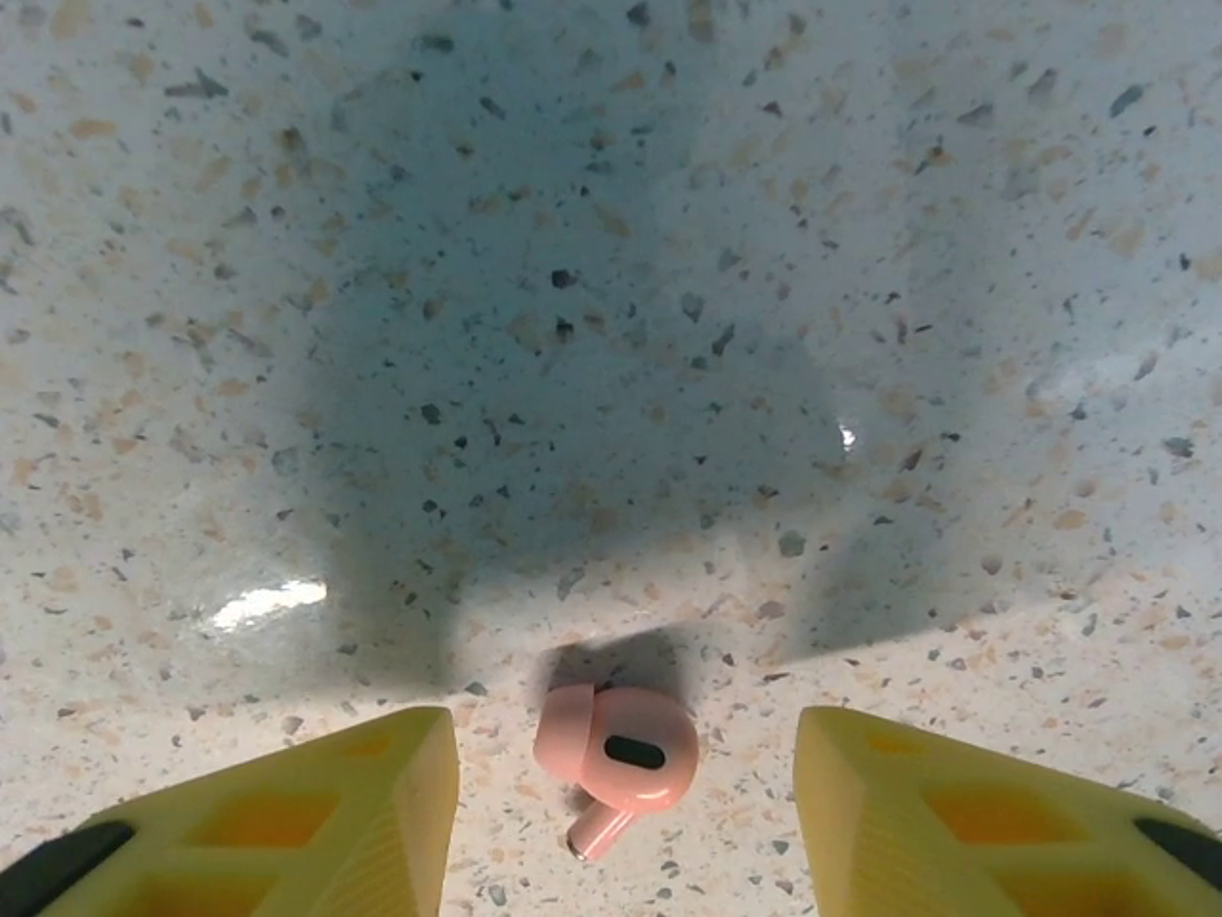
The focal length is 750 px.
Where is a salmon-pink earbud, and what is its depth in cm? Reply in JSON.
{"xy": [625, 744], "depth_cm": 9.2}
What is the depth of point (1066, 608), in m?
0.104
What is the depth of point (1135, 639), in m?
0.107
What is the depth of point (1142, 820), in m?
0.063
